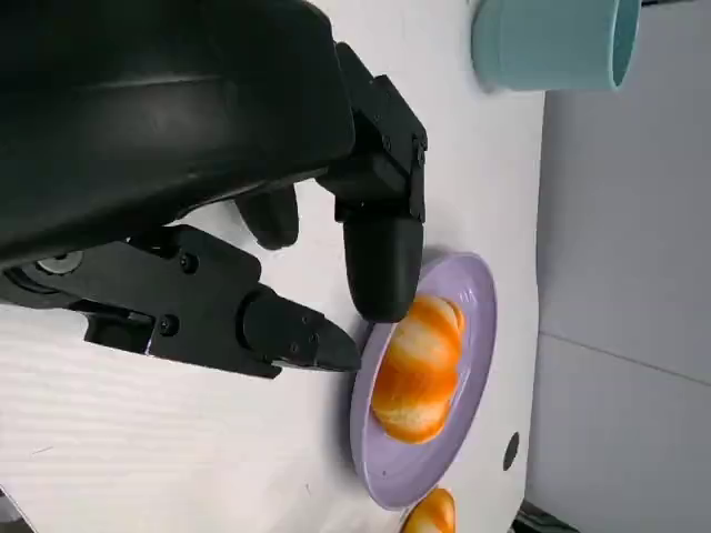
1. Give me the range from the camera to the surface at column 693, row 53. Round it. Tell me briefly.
The depth is 16 inches.
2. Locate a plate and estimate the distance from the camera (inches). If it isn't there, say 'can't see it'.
column 473, row 300, 15 inches
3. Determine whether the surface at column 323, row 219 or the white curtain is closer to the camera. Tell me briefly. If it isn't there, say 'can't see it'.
can't see it
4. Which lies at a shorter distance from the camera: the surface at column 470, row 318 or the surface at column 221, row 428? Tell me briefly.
The surface at column 221, row 428, by the look of it.
